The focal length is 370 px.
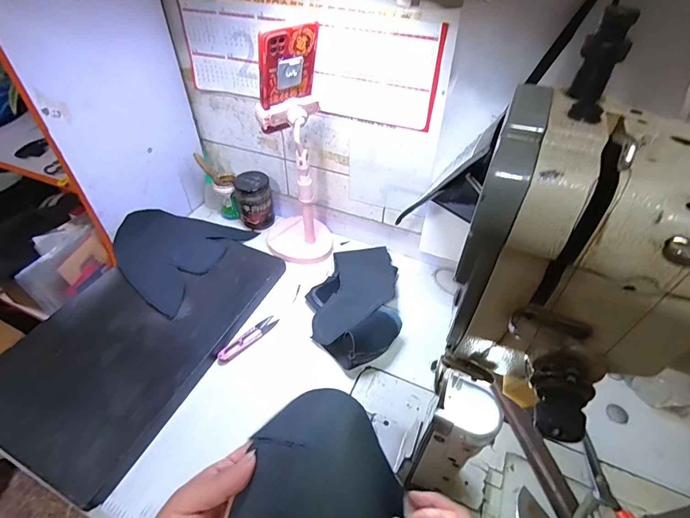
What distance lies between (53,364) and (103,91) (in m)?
0.38

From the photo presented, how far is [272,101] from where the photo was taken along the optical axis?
499 millimetres

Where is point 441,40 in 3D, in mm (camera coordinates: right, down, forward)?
(119, -270, 454)

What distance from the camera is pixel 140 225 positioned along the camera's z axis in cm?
65.5

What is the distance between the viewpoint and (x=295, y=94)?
50.9 cm

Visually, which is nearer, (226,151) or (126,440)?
(126,440)

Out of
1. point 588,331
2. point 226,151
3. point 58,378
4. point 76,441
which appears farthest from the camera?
point 226,151

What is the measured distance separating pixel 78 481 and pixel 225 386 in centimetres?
17.6

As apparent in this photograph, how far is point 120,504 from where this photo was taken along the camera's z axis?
1.353 ft

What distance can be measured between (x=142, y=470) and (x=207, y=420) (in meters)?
0.09

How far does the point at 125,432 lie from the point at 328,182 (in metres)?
0.48

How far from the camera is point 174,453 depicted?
0.45 metres

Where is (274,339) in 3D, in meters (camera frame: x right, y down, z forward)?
(-0.106, 0.121, 0.551)

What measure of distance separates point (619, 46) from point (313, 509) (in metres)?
0.29

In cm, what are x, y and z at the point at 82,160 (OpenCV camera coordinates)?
(-38.6, -14.4, 53.9)

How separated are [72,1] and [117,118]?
151 millimetres

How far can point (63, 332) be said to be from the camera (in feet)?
1.71

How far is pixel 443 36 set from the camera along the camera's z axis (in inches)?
17.71

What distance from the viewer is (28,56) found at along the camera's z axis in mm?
424

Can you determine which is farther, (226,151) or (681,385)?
(226,151)

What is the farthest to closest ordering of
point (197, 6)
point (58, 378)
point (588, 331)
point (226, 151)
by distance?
point (226, 151)
point (197, 6)
point (58, 378)
point (588, 331)

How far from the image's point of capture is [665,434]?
464 millimetres

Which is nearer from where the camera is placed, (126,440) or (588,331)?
(588,331)
